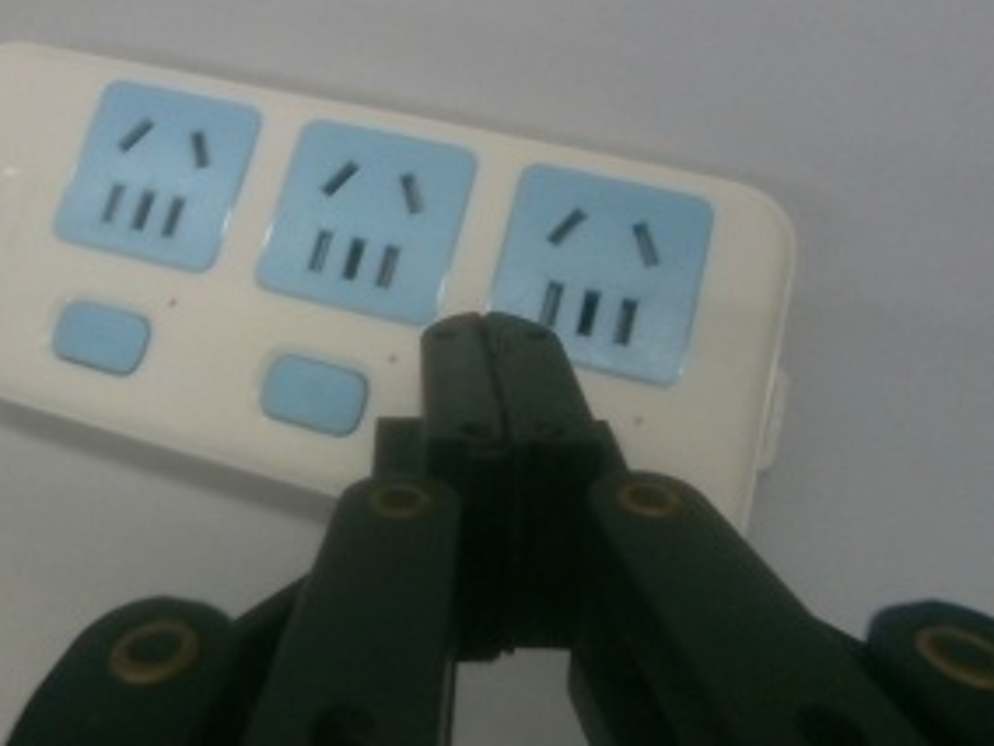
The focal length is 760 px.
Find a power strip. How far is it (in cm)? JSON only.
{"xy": [187, 246], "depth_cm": 14.0}
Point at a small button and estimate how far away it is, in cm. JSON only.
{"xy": [316, 390], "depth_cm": 13.1}
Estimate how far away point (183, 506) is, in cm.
16.0
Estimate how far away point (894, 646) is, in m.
0.055
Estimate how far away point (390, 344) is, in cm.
13.1
